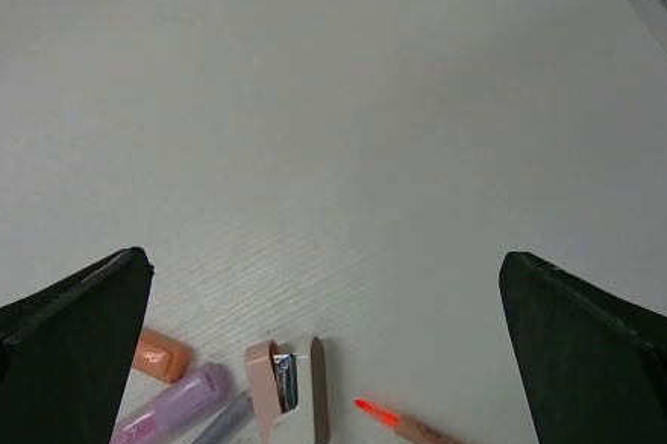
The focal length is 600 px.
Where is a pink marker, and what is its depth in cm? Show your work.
Location: (152, 426)
Edge pixels: (146, 403), (171, 439)
Span in the image = √((171 − 146)² + (439 − 403)²) = 44 px
Physical span ≈ 2.6 cm
Depth = focal length × physical span ÷ span in the image = 600 × 2.6 ÷ 44 = 35.5 cm
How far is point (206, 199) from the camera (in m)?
0.39
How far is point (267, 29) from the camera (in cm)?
41.7
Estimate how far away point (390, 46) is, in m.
0.39
